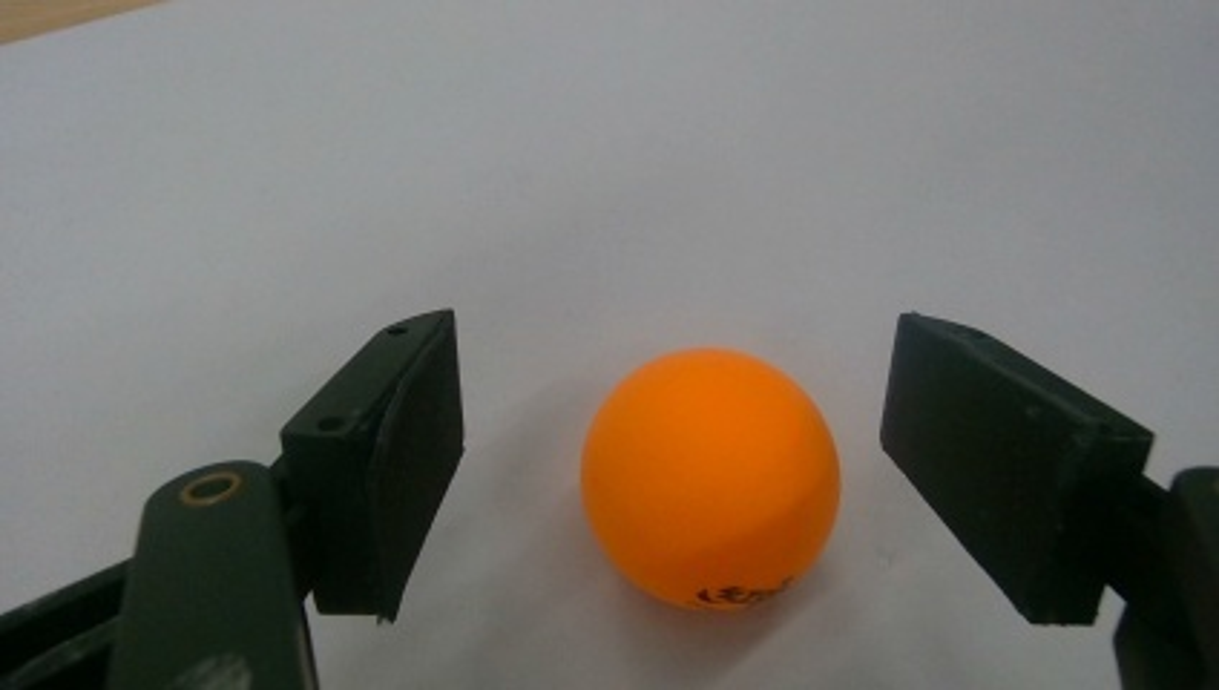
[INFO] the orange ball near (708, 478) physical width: 3.7 centimetres
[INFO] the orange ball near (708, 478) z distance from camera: 8.4 centimetres
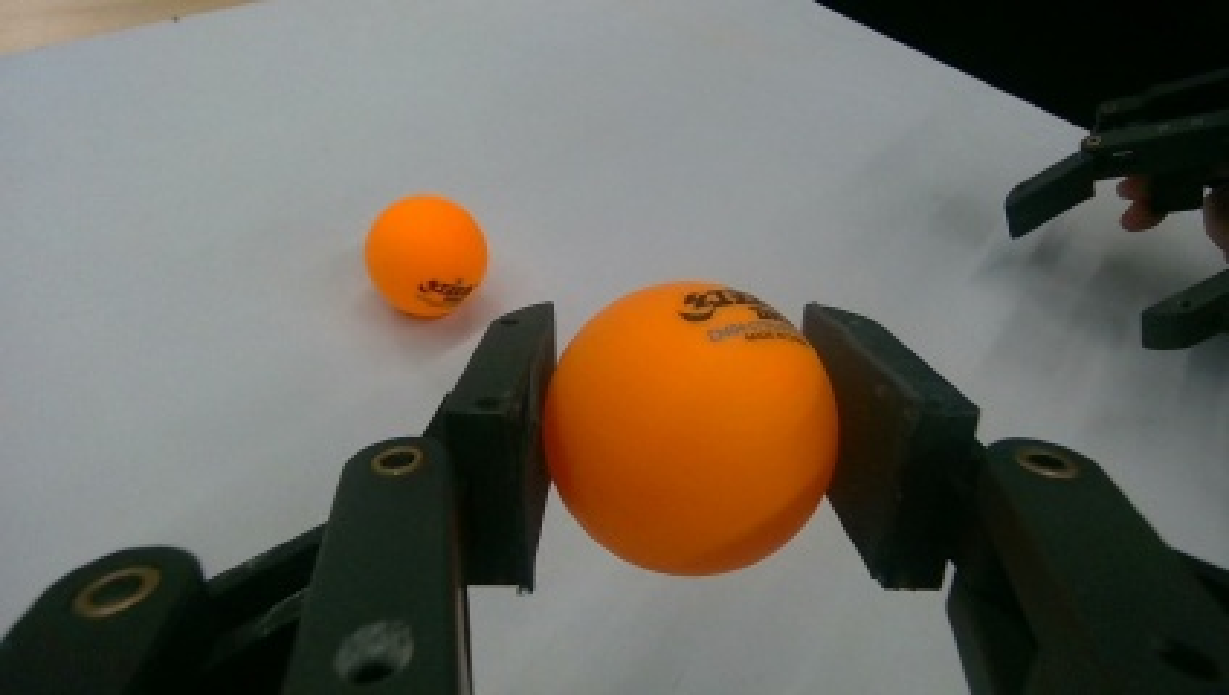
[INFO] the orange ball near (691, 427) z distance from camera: 7.9 centimetres
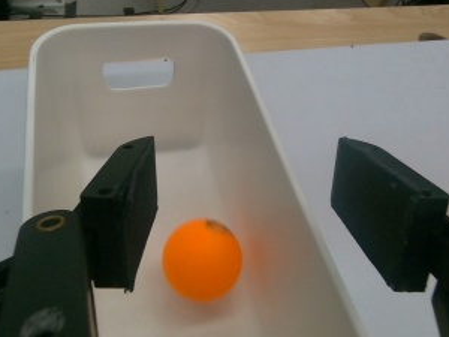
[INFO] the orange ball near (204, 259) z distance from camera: 15.9 centimetres
